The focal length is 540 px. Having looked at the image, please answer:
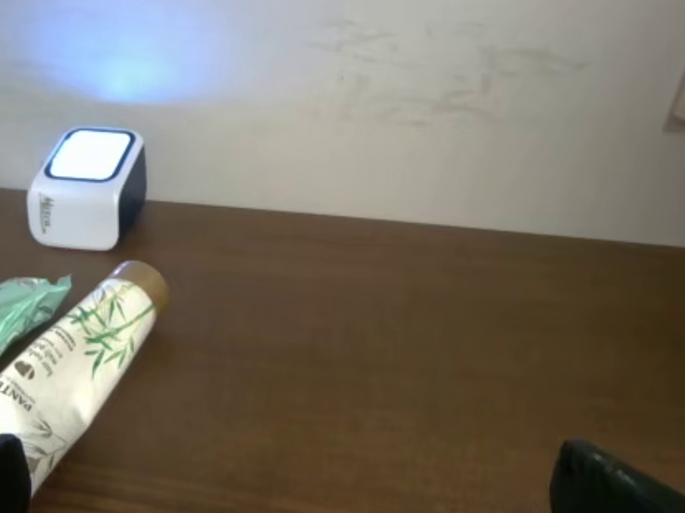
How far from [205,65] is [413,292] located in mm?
323

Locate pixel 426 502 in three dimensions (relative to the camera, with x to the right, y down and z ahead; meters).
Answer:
(0.045, 0.134, 0.295)

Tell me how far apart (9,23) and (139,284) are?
1.255 feet

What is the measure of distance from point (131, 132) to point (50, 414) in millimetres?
361

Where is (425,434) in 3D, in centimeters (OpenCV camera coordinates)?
(5.1, 11.2, 34.0)

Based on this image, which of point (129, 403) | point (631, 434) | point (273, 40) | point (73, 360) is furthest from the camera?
point (273, 40)

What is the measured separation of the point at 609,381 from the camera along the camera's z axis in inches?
16.20

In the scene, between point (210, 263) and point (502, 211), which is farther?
point (502, 211)

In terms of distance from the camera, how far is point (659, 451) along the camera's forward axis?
0.352 m

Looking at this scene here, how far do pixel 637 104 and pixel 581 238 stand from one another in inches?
6.00

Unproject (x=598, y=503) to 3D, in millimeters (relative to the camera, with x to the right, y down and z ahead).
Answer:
(39, 38, 85)

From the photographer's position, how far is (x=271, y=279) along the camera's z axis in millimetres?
492

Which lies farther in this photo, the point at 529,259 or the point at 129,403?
the point at 529,259

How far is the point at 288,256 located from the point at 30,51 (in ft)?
1.189

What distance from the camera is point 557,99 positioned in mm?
578

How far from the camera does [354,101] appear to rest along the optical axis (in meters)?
0.579

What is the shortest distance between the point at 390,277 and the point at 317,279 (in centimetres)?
7.1

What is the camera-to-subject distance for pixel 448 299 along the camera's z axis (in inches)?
19.37

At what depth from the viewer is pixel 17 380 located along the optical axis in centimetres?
26.7

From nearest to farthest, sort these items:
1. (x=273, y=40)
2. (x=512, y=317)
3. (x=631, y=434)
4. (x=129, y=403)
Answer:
1. (x=129, y=403)
2. (x=631, y=434)
3. (x=512, y=317)
4. (x=273, y=40)

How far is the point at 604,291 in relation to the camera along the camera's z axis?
540mm

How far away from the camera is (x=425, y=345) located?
425 millimetres

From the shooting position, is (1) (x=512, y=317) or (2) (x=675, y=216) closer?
(1) (x=512, y=317)
